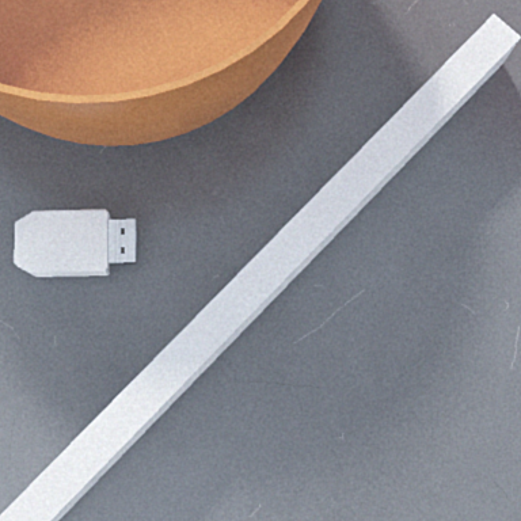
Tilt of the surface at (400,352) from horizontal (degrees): 0
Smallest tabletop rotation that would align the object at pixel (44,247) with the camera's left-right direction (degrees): 1
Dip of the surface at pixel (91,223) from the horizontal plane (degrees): 0
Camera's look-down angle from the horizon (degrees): 79
